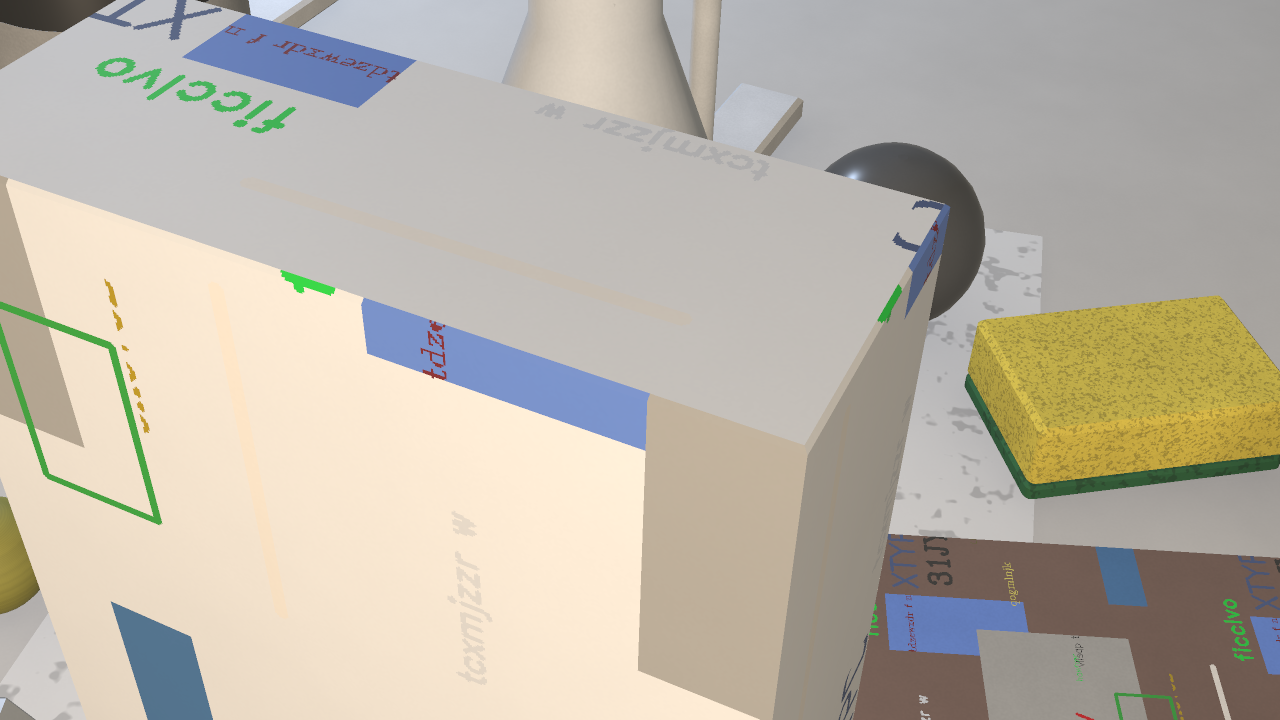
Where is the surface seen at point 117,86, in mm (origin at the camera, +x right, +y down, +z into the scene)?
(-88, -46, 252)

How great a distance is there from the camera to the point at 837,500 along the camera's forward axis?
21.8 cm

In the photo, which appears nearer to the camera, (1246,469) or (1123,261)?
(1246,469)

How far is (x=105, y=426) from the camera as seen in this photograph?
10.19 inches

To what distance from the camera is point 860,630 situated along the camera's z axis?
0.933 feet

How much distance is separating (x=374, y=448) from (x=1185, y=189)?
488 mm

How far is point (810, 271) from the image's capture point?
21.6 cm

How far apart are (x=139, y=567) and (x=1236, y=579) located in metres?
0.293

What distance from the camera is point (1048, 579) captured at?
412 mm

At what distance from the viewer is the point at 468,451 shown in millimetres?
218

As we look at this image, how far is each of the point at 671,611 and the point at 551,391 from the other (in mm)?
40

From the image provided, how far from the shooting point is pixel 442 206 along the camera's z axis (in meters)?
0.227

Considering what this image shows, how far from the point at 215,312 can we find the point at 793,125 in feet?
1.488

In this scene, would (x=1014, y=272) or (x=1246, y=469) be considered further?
(x=1014, y=272)

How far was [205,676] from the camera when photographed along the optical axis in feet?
0.977

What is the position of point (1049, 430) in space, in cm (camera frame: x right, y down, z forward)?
(12.7, 2.2, 46.2)

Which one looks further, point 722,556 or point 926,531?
point 926,531

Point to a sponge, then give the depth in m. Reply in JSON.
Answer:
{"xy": [1125, 396], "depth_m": 0.475}
